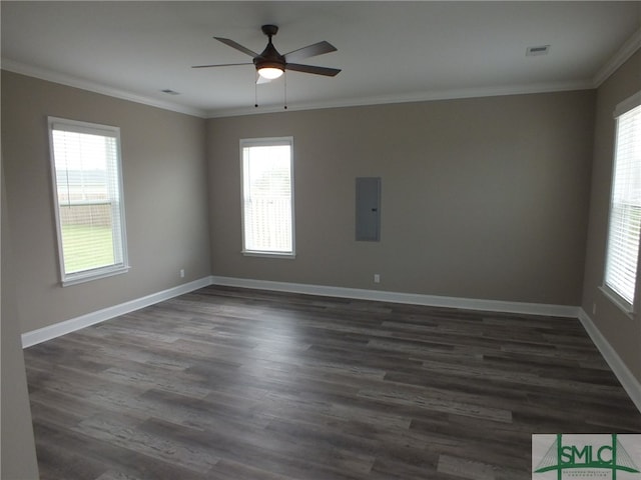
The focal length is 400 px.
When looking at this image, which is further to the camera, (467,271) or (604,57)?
(467,271)

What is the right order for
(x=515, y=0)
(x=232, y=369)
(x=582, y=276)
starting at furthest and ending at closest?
(x=582, y=276), (x=232, y=369), (x=515, y=0)

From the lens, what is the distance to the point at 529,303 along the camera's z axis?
5039 mm

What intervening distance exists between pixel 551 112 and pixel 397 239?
2371 mm

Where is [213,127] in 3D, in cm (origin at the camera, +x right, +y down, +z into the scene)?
(-170, -179, 641)

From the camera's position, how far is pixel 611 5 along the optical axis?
8.66 ft

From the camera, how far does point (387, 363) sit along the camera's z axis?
3.67 m

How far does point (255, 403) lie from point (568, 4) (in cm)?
350

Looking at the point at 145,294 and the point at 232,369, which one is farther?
the point at 145,294

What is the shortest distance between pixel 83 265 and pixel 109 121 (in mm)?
1746

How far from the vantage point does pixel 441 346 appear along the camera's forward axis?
13.3 feet

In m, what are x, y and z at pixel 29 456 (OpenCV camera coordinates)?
(-0.92, 0.68, 1.27)

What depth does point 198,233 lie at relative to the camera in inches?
253

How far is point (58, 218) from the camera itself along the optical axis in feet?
14.1

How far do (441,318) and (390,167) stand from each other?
2.08 m

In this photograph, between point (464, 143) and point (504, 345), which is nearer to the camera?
point (504, 345)

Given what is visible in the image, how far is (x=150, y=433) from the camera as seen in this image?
8.69 feet

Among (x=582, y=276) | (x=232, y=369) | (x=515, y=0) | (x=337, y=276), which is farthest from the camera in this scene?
(x=337, y=276)

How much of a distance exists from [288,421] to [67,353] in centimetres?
253

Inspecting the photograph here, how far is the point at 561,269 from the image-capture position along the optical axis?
4.88 metres

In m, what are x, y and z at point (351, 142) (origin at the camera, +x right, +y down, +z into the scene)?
(0.42, -1.36, 5.59)

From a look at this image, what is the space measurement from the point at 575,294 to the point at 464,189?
1821mm

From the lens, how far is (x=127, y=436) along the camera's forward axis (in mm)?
2617
